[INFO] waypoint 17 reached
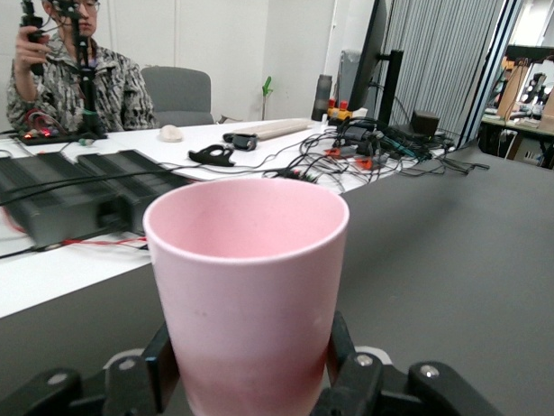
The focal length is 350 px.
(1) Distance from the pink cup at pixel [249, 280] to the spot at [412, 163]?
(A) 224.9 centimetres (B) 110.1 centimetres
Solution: (B) 110.1 centimetres
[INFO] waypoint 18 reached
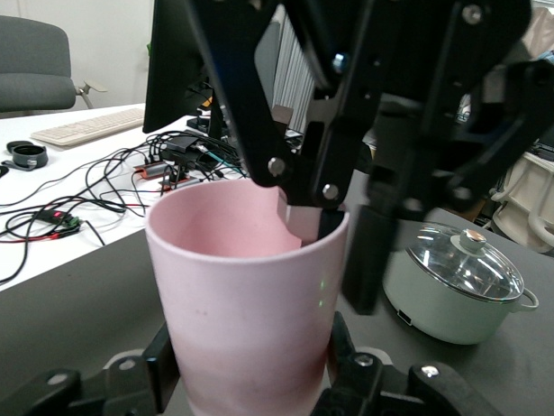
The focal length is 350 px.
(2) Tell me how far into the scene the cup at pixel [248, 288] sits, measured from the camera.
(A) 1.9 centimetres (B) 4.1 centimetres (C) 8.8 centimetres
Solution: (C) 8.8 centimetres
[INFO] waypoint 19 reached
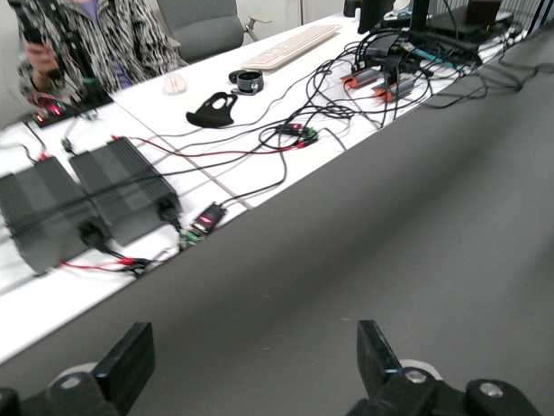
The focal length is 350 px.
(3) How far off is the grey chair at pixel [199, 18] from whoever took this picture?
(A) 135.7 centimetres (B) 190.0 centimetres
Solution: (B) 190.0 centimetres
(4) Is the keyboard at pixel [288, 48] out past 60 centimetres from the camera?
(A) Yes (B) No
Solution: (A) Yes
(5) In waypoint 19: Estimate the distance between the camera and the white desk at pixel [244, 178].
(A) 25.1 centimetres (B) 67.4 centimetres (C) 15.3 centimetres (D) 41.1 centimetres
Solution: (B) 67.4 centimetres
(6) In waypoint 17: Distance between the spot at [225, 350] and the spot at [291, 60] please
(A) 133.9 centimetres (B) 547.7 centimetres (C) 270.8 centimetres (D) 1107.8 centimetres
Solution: (C) 270.8 centimetres
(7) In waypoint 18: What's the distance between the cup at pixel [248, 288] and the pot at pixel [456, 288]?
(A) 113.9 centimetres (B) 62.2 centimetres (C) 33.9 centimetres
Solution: (B) 62.2 centimetres
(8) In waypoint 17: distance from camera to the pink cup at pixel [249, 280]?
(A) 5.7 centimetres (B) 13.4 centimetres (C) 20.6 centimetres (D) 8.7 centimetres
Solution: (D) 8.7 centimetres
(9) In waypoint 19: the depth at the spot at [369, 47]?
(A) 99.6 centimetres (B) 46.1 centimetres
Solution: (A) 99.6 centimetres
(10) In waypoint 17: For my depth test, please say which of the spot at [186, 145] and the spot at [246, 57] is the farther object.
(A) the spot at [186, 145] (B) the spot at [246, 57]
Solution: (B) the spot at [246, 57]
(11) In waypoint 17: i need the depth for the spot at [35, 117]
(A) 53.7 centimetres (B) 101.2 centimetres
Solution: (B) 101.2 centimetres
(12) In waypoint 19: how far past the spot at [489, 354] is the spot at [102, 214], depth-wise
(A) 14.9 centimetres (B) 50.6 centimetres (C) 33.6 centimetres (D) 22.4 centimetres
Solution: (A) 14.9 centimetres
